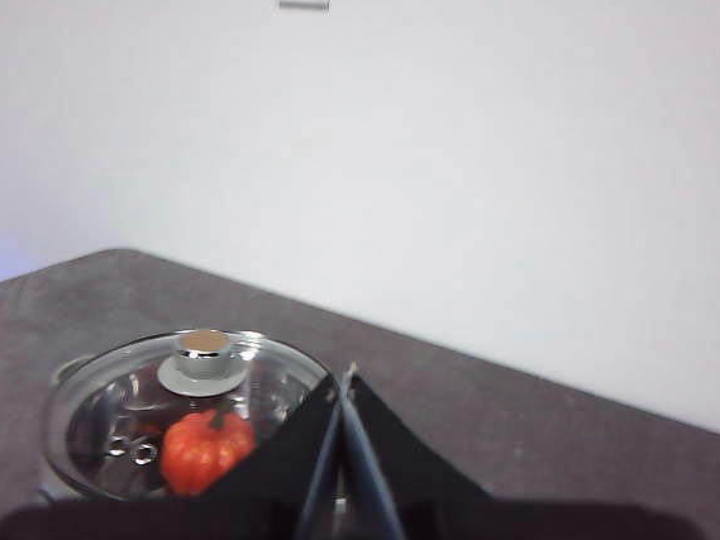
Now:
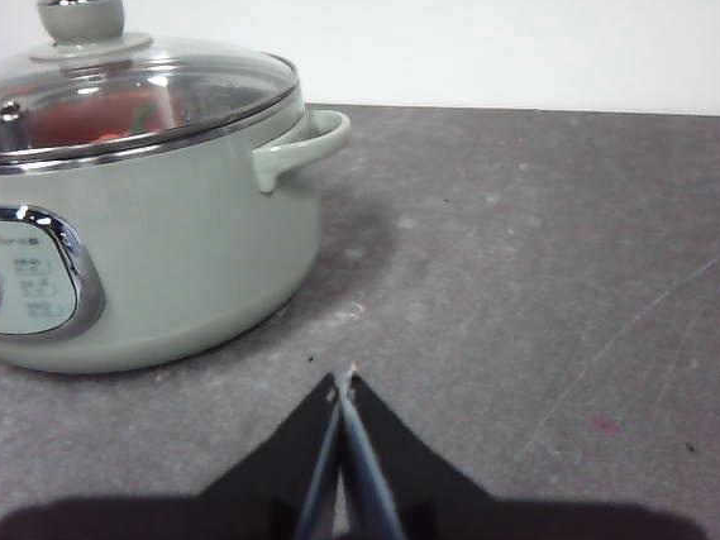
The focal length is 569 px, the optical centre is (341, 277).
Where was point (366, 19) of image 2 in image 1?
[409, 266]
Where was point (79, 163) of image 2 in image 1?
hidden
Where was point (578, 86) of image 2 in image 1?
[578, 364]
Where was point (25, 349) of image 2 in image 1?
out of view
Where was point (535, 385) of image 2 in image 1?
out of view
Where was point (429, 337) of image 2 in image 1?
out of view
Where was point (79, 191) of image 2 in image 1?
hidden
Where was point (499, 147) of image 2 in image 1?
[501, 417]
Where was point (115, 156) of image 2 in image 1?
hidden
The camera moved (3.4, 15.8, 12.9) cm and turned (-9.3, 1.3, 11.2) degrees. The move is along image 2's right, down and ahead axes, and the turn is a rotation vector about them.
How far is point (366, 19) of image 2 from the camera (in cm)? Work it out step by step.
Same point in image 1: (409, 266)
Lens distortion: small
Without the rotation = (409, 266) rotated by (9.3, -1.3, -11.2) degrees = (385, 161)
Disparity in y = 161 - 19 = 142 px
Pixels from centre = 161 - 277 = -116 px
Depth = (focal length × move down - pixels from centre × move ahead) / disparity = (569 × 15.8 - (-116) × 12.9) / 142 = (8990.2 - (-1496.4)) / 142 = 10486.6 / 142 = 73.8 cm
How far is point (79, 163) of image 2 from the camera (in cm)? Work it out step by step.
Same point in image 1: hidden, so can't triangulate
Estimated depth ≈ 25.5 cm
